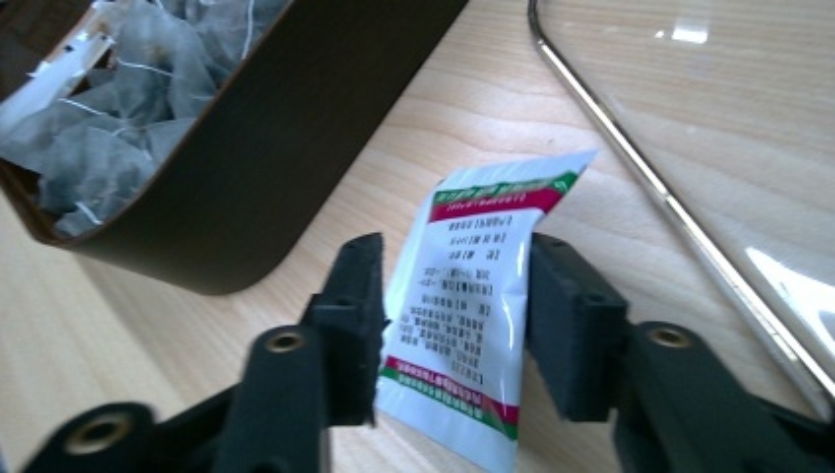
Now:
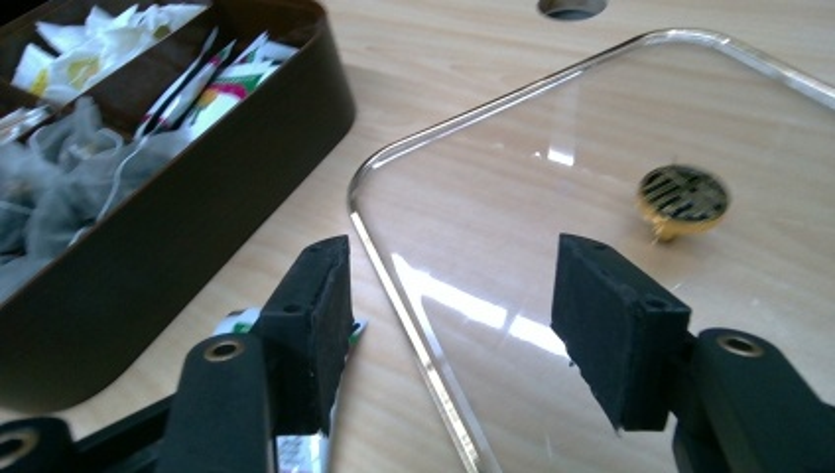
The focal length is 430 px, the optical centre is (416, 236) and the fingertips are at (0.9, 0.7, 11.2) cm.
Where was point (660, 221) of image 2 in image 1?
out of view
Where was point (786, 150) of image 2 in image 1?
out of view
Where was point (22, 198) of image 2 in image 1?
[159, 62]
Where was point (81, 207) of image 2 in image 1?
[218, 70]
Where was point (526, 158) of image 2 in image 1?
out of view
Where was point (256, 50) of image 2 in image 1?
out of view
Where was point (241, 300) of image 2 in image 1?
[407, 166]
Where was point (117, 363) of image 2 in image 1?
[281, 243]
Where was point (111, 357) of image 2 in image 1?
[273, 238]
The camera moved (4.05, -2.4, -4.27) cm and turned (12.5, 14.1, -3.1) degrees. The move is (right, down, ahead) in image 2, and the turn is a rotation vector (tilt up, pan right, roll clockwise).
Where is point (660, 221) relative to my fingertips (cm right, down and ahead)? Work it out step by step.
Match in image 1: out of view, so can't triangulate
Estimated depth ≈ 17.0 cm
Right of the camera = (x − centre x) × depth / focal length = (660 − 416) × 17.0 / 430 = 9.6 cm
Down from the camera = (y − centre y) × depth / focal length = (221 − 236) × 17.0 / 430 = -0.6 cm
Offset = (right, down, depth) − fingertips = (9.6, -0.6, 17.0) − (0.9, 0.7, 11.2) = (8.7, -1.3, 5.8) cm
Between the fingers? no
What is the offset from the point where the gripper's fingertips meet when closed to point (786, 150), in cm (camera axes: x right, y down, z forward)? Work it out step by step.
Match in image 1: out of view, so can't triangulate
Estimated depth ≈ 21.2 cm
Right of the camera ≈ 18.5 cm
Down from the camera ≈ -4.3 cm
Offset = (right, down, depth) − fingertips = (18.5, -4.3, 21.2) − (0.9, 0.7, 11.2) = (17.6, -5.0, 10.0) cm
Between the fingers? no
